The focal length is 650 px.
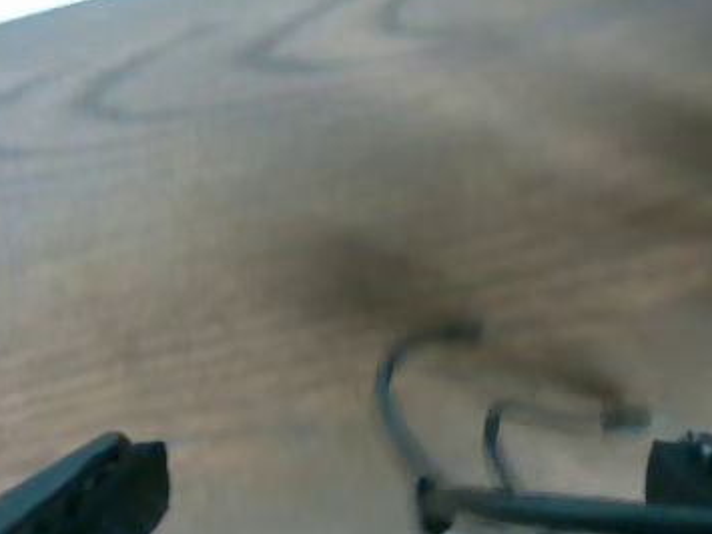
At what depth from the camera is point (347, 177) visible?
39.0 centimetres

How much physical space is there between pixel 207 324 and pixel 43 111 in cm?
19.5

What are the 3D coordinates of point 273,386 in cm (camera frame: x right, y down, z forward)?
(-4.1, 6.1, 34.3)

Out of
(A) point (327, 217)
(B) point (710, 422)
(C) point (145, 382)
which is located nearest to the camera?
(B) point (710, 422)

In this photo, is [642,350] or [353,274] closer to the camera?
[642,350]

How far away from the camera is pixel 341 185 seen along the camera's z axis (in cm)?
38.8

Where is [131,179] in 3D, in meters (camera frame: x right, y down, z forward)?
(-0.135, -0.053, 0.406)

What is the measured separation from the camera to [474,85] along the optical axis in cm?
40.8

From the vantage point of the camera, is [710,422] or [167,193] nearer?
[710,422]

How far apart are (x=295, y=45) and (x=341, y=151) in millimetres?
93

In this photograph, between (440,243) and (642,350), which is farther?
(440,243)

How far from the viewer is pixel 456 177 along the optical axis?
1.252 feet

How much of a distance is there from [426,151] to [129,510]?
12.63 inches

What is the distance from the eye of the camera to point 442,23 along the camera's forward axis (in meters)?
0.432

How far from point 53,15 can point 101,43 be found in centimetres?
5.0

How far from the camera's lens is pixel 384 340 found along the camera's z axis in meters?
0.346

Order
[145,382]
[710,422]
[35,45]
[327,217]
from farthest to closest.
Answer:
1. [35,45]
2. [327,217]
3. [145,382]
4. [710,422]

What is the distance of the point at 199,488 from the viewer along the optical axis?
1.072ft

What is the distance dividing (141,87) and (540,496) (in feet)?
1.136

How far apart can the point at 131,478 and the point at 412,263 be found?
0.274 m

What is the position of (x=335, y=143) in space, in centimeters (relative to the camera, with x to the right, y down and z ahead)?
(-1.1, -7.6, 40.1)

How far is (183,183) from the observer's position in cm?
40.0

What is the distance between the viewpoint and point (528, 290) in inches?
13.71
